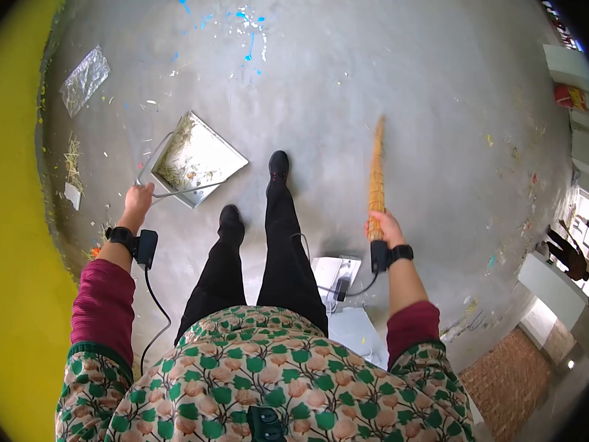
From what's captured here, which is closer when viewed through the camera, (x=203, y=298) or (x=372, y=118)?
(x=203, y=298)

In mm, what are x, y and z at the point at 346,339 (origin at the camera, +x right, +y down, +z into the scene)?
(269, 587, 998)

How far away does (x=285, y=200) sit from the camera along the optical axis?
841 mm

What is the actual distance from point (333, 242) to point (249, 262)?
0.475m

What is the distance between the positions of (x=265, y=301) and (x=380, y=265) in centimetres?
29.9

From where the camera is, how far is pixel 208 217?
3.385 feet

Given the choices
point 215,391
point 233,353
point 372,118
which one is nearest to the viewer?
point 215,391

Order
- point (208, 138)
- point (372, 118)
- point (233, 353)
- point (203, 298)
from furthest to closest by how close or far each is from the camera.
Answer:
point (372, 118)
point (208, 138)
point (203, 298)
point (233, 353)

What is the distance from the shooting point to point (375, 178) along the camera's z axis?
2.222ft

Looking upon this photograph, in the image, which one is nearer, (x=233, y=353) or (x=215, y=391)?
(x=215, y=391)

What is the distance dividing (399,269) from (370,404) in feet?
1.024

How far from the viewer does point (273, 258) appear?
25.36 inches

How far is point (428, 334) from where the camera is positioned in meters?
0.275

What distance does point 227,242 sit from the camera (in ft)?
2.142

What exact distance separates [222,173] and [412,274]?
2.770 ft

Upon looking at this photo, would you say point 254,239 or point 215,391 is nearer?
point 215,391

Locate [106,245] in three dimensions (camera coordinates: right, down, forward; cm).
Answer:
(-31.2, 3.9, 27.9)

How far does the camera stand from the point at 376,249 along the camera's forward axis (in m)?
0.440

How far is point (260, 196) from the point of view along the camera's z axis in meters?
1.039

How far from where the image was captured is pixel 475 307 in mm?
1944

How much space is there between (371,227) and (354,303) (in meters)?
1.047

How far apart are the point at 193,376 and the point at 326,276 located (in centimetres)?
107.0

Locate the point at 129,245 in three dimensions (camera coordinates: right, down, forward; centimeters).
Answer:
(-28.5, 4.1, 31.7)
